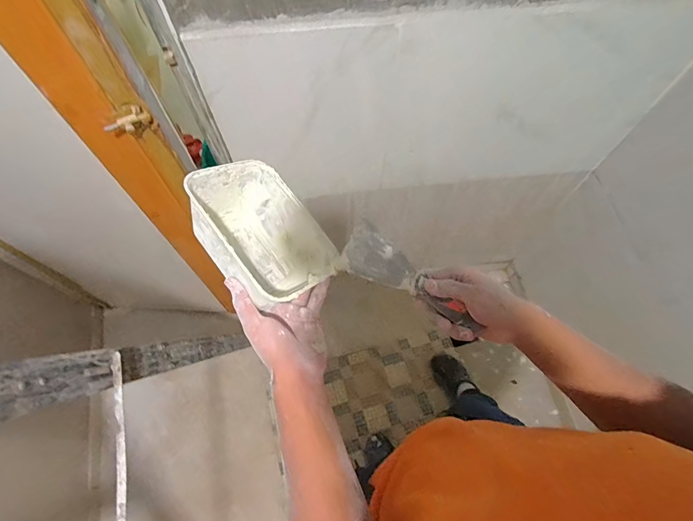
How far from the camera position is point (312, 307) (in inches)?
17.96

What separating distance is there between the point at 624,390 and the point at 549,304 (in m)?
1.22

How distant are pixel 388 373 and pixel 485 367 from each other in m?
0.38

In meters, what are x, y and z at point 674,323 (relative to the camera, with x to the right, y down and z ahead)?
(1.076, 0.208, 1.232)

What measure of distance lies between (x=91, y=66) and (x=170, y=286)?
1.33 m

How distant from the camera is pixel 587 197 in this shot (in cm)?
111.6

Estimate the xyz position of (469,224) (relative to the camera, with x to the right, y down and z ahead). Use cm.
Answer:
(45.1, -13.2, 137.2)

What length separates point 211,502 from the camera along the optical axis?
1.28m

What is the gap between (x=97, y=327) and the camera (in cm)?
145.0

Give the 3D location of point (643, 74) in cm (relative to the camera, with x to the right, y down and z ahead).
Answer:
(65.1, -40.8, 82.1)

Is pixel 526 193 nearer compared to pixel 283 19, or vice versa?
pixel 283 19

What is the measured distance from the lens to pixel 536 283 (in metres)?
1.49

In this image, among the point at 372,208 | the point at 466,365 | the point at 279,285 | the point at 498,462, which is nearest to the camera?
the point at 498,462

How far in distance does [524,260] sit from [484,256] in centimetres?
14.7

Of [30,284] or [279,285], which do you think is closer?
[279,285]

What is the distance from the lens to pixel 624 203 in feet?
3.43

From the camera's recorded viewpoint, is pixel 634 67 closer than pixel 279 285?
No

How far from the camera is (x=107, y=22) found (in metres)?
0.48

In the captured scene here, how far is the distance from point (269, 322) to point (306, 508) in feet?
0.61

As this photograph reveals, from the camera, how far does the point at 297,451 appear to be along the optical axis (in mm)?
388

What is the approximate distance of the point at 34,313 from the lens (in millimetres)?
1199

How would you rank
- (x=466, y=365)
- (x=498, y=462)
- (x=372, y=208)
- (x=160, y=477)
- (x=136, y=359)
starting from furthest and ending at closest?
(x=466, y=365), (x=160, y=477), (x=372, y=208), (x=136, y=359), (x=498, y=462)

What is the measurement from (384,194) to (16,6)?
807 mm
